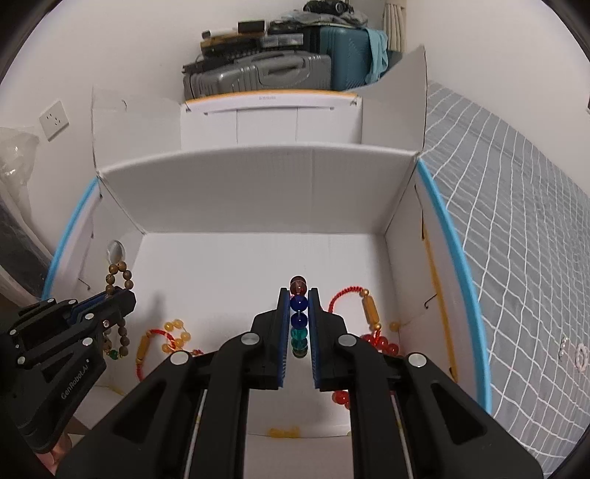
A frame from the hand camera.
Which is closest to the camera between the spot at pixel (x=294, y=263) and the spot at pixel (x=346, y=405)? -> The spot at pixel (x=346, y=405)
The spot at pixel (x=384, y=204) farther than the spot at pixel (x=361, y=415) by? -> 18.2cm
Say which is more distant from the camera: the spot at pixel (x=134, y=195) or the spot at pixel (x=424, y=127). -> The spot at pixel (x=134, y=195)
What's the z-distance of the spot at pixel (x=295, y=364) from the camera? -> 18.6cm
